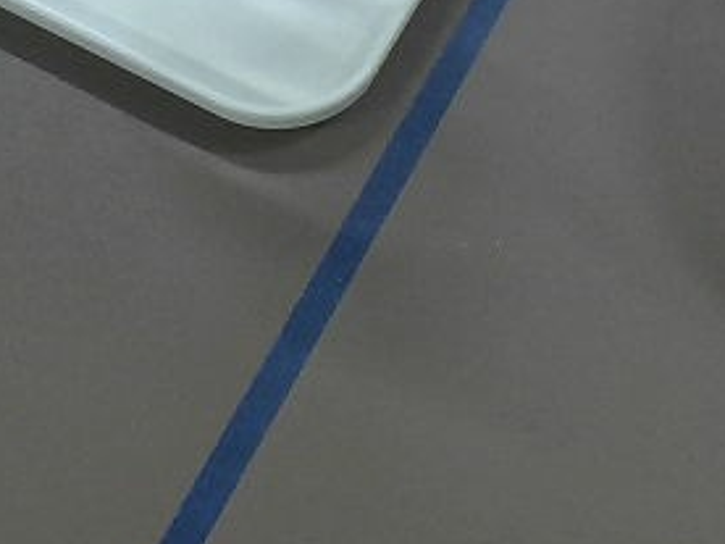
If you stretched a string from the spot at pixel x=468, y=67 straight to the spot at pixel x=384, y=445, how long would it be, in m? Looks like 0.120 meters.
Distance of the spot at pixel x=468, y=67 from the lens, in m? It's 0.373 meters away.
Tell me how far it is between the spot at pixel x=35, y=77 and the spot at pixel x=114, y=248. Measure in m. About 0.057 meters, straight-line.
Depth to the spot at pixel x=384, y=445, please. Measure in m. Depth: 0.323 meters.
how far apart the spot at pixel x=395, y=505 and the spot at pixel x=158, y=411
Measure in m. Roughly 0.066 meters.
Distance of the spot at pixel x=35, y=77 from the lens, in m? 0.362 meters or so.
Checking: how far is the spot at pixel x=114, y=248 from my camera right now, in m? I'd estimate 0.342 meters.
